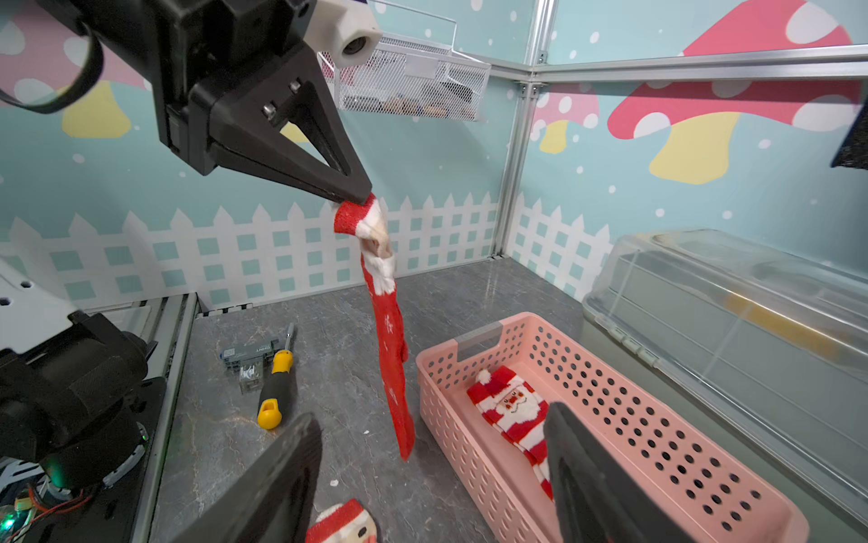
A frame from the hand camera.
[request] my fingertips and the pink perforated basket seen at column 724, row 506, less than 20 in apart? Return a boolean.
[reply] true
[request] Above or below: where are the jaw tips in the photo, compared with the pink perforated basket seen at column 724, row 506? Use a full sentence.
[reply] The jaw tips appear above the pink perforated basket seen at column 724, row 506 in the photo.
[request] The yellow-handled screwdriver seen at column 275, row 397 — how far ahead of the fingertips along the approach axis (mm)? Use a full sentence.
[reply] The along-axis distance from the fingertips to the yellow-handled screwdriver seen at column 275, row 397 works out to 192 mm.
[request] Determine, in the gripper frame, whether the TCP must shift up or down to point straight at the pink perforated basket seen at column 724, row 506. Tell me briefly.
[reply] It's down.
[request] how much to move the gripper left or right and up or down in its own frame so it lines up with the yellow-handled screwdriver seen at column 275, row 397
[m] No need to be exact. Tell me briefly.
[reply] Go 0.18 m to the left and 0.21 m down.
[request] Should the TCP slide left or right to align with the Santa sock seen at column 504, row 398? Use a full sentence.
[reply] Relative to the gripper, the Santa sock seen at column 504, row 398 is on the right.
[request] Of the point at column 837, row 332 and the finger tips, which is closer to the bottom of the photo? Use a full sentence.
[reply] The finger tips are nearer the bottom of the photo than the point at column 837, row 332.
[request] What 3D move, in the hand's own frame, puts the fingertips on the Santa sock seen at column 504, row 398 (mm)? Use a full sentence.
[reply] Shift 101 mm to the right, 242 mm down and 224 mm forward.
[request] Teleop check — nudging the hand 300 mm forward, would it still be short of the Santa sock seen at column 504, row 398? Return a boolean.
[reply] false
